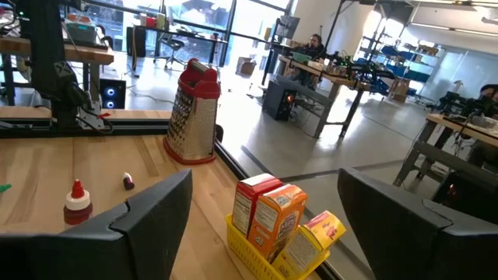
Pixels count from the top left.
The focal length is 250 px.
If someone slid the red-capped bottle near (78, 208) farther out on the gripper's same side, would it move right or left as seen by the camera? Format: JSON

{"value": "left"}

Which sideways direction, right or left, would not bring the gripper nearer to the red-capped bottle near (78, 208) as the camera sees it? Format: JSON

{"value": "right"}

